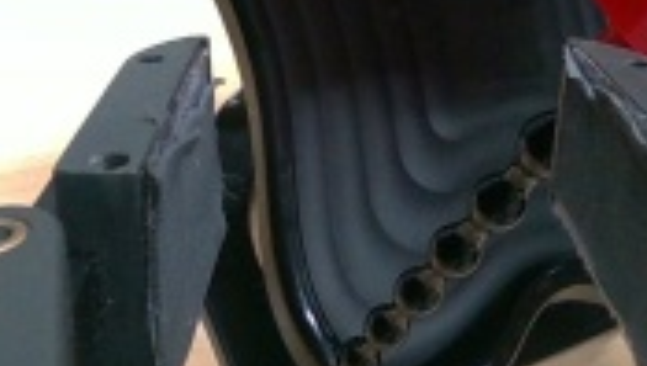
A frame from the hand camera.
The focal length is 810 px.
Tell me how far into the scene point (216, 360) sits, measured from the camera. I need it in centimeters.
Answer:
Somewhere near 42.7 cm.
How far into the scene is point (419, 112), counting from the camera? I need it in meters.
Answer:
I'd say 0.378 m.
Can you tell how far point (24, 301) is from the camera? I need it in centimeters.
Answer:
Roughly 6.5 cm.
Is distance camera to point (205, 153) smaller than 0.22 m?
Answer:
yep
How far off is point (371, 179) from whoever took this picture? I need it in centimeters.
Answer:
35.9 cm or so.
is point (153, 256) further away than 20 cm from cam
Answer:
nope
